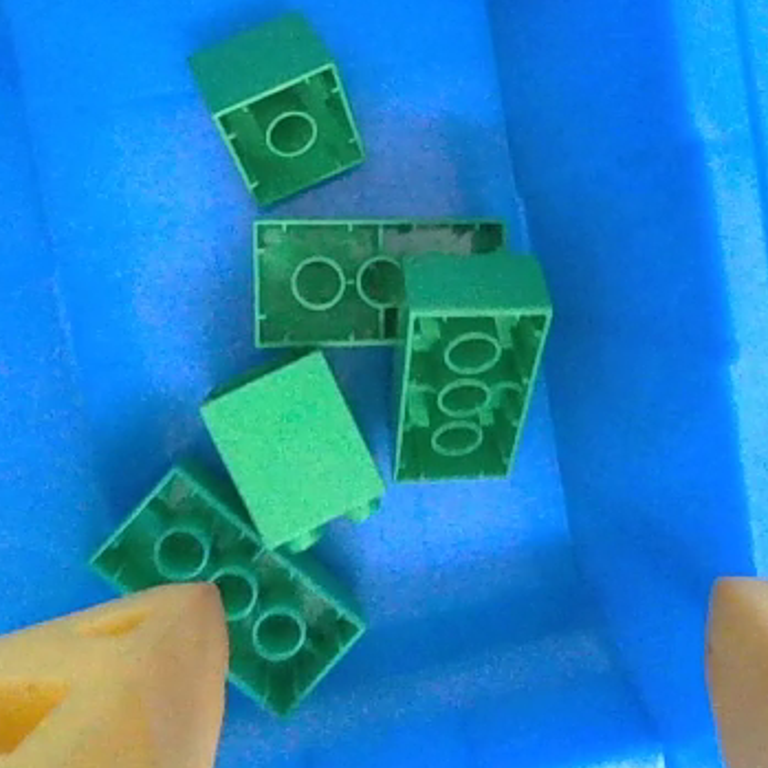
> For someone standing behind the camera and facing the same way, is the green lego at (476,315) to their right or left of the small green studded plastic brick at (271,84)? Return JSON.
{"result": "right"}
> If tape were laid horizontally from the left edge of the picture, which would it reach using less tape, the small green studded plastic brick at (271,84) or the green lego at (476,315)? Return JSON.
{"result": "the small green studded plastic brick"}
